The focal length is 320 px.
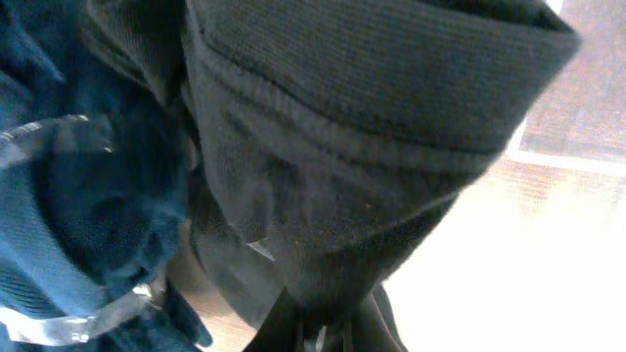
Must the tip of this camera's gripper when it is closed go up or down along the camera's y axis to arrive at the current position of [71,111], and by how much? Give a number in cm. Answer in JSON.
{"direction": "up", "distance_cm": 5.5}

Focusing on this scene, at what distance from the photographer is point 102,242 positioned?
105 mm

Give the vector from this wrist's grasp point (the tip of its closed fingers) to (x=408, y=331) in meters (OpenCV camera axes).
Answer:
(0.056, 0.054, 0.084)

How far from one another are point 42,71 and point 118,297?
0.283 ft

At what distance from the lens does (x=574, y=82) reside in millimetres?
133

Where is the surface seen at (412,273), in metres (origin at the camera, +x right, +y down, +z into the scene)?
(0.055, 0.053, 0.169)

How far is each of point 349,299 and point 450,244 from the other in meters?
0.11

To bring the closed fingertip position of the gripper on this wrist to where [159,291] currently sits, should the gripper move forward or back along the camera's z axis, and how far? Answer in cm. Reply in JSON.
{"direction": "forward", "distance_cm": 5.6}

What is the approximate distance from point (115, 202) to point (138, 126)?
28mm

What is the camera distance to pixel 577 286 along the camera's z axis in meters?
0.15

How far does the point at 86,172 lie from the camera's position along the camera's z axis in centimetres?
10.4

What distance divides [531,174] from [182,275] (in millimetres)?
196

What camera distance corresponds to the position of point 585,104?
0.439 ft

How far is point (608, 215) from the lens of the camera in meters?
0.14

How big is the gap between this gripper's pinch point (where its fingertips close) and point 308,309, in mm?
29

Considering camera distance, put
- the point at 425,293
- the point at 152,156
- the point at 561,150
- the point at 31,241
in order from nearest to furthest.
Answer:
the point at 31,241 → the point at 152,156 → the point at 561,150 → the point at 425,293

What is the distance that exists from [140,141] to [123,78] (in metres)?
0.02

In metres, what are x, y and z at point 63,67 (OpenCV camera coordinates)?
(-0.077, -0.033, 0.098)

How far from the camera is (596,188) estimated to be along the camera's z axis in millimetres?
141

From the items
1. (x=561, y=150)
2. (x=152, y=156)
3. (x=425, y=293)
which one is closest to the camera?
(x=152, y=156)

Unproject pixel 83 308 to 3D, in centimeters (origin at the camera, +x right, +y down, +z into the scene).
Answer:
(-7.9, 4.6, 10.9)

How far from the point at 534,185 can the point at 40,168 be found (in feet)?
0.64

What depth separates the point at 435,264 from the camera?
0.17 m

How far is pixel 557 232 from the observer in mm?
149

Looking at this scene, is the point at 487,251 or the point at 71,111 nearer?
the point at 71,111

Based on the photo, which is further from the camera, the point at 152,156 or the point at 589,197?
the point at 589,197
